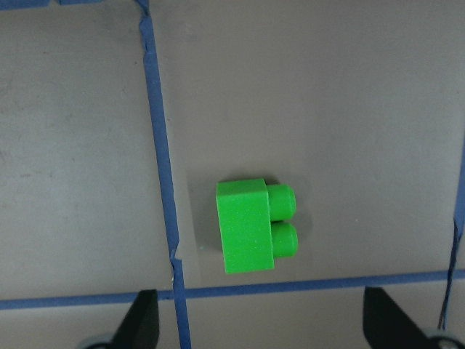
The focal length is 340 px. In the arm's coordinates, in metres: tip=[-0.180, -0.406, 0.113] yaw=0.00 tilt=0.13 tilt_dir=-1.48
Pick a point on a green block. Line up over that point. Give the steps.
Green block: at (252, 207)
Spot straight below the gripper: (248, 225)
Error right in the image ≈ 0.003 m
Error up in the image ≈ 0.014 m
Image right, in the arm's axes = (cos(yaw), sin(yaw)) = (cos(0.00), sin(0.00)) = (1.000, 0.000)
Image up, in the arm's axes = (-sin(yaw), cos(yaw)) = (0.000, 1.000)
Move = error right × image right + error up × image up = 0.003 × (1.000, 0.000) + 0.014 × (0.000, 1.000) = (0.003, 0.014) m
Goal = tip + move = (-0.180, -0.406) + (0.003, 0.014) = (-0.177, -0.392) m
Distance to move = √(0.003² + 0.014²) = 0.014 m
Lined up to begin with (within 0.02 m)? 0.014 < 0.02, so yes
